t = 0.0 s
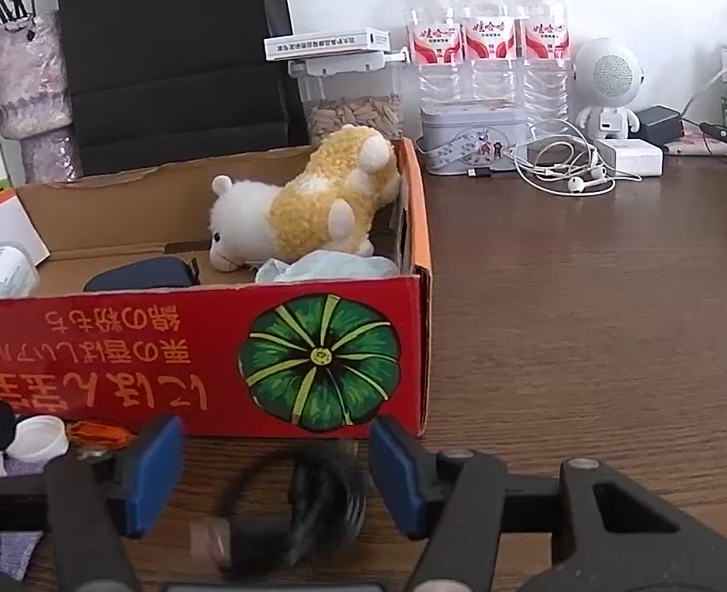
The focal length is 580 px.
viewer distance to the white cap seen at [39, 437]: 21.7 centimeters
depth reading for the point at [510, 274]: 35.0 centimeters
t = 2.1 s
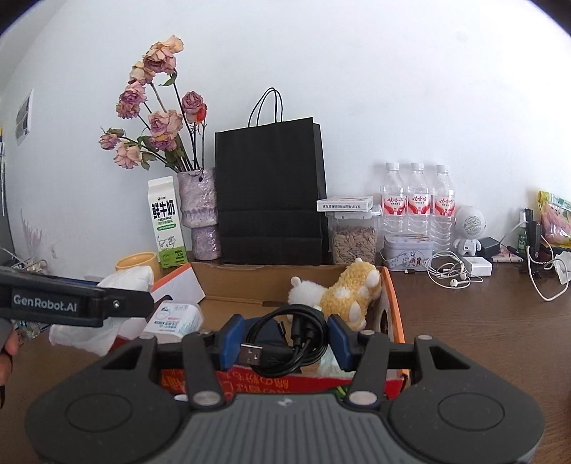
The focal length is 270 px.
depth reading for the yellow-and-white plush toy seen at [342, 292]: 32.1 centimeters
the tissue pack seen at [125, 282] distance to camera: 16.6 centimeters
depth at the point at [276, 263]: 62.4 centimeters
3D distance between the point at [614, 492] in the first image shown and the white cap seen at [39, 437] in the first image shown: 22.7 centimeters
